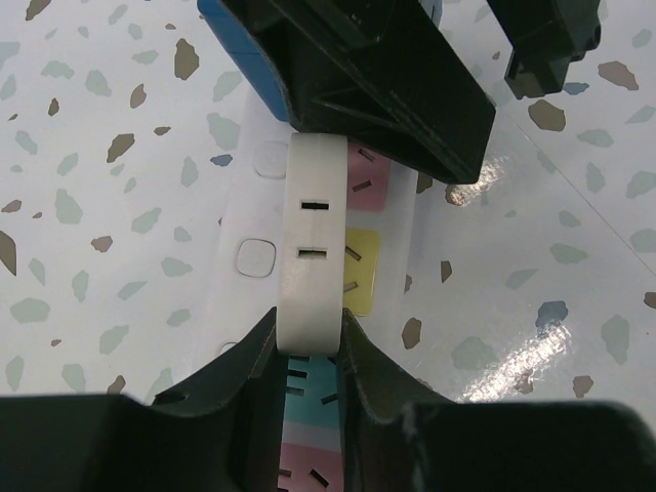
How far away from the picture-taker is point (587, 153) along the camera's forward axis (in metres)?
0.19

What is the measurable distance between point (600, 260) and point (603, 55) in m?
0.10

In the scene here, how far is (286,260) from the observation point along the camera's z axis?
4.02 inches

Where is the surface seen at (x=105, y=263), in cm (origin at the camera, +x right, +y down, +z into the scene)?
(-11.4, 0.7, 19.7)

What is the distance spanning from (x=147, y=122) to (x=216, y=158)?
1.77 inches

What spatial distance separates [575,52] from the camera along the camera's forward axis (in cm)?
7.6

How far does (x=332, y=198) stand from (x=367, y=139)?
36mm

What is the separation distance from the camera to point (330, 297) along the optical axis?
0.335 ft

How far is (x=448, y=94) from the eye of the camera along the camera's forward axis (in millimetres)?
89

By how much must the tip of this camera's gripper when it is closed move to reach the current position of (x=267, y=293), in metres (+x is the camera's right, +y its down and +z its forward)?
(-0.018, -0.007, 0.007)

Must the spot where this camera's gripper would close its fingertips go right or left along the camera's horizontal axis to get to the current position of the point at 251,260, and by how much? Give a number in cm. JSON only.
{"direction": "left", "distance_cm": 2.5}

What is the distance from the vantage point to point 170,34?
0.714 ft

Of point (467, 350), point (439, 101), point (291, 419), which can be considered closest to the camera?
point (439, 101)

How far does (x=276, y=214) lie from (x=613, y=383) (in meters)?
0.16

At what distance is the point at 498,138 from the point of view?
0.19 metres

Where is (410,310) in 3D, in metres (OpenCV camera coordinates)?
(0.034, 0.027, 0.180)

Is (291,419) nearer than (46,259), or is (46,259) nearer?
(291,419)

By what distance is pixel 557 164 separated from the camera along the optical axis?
7.36 inches

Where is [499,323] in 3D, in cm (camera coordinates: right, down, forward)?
(7.3, 3.3, 17.6)

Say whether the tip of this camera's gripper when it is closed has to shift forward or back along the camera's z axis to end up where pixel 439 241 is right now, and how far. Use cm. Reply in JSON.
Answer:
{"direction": "forward", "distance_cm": 3.7}

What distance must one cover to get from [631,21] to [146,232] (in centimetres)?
26.3

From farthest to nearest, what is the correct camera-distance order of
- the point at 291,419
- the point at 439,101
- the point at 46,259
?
the point at 46,259 → the point at 291,419 → the point at 439,101

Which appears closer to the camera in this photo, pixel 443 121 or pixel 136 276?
pixel 443 121

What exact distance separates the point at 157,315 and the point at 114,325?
0.02 m

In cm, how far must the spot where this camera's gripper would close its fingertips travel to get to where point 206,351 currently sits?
4.4

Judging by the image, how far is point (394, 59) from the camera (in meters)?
0.07

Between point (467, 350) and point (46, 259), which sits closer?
point (467, 350)
